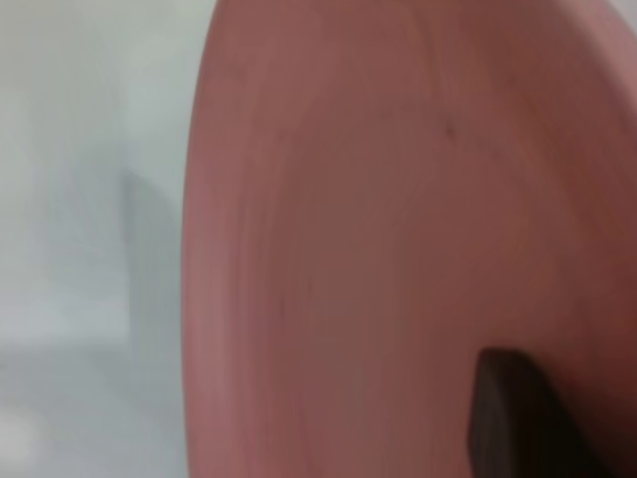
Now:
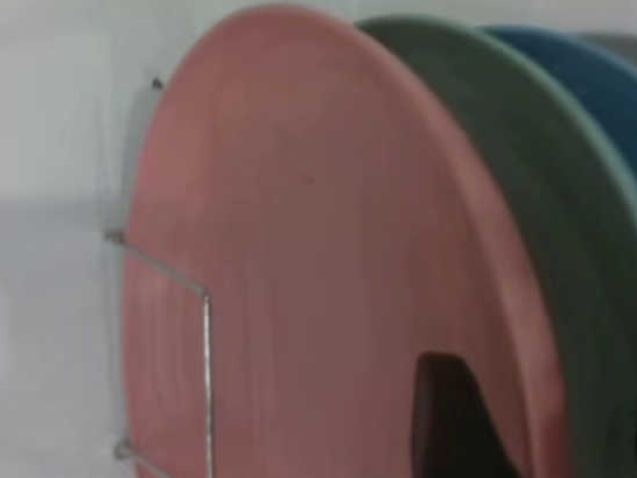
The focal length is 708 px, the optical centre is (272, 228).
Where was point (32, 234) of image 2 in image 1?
[178, 271]
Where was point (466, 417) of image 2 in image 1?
on the gripper
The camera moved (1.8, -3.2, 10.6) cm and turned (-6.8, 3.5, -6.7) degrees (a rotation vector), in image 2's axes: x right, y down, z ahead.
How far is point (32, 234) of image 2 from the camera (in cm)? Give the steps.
Match in image 1: (178, 271)
Lens distortion: small
With the camera's turn undone = (178, 271) rotated by (6.8, -3.5, 6.7) degrees = (134, 173)
Parallax in x = 134 - 32 = 102 px
Pixels from centre = 134 - 272 = -138 px
Depth = (focal length · move right - pixels from centre · move ahead) / parallax = (708 · 1.8 - (-138) · 10.6) / 102 = (1274.4 - (-1462.8)) / 102 = 2737.2 / 102 = 26.8 cm
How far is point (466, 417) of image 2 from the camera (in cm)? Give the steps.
Match in image 1: it moves with the camera, so can't triangulate
Depth by eye ≈ 10.0 cm
